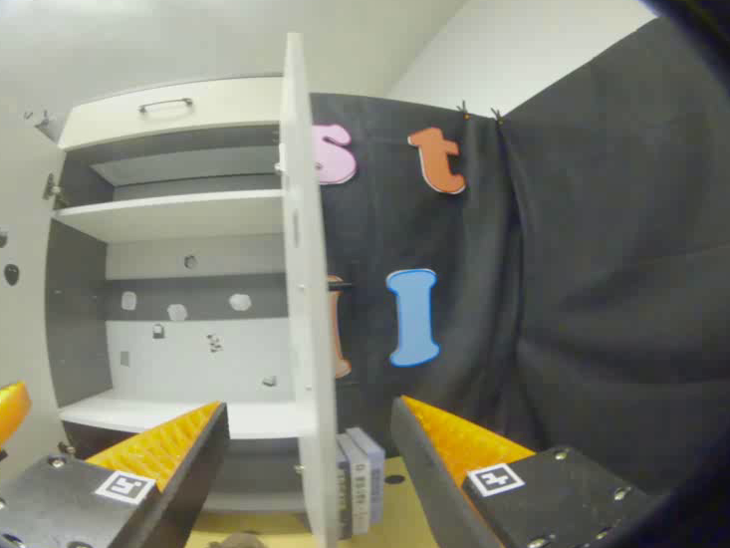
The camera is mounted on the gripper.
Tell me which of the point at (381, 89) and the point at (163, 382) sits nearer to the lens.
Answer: The point at (163, 382).
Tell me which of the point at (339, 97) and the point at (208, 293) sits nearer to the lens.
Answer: The point at (208, 293).
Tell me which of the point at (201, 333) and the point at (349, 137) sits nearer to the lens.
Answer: The point at (201, 333).
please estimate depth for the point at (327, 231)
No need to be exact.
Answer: Approximately 88 centimetres.
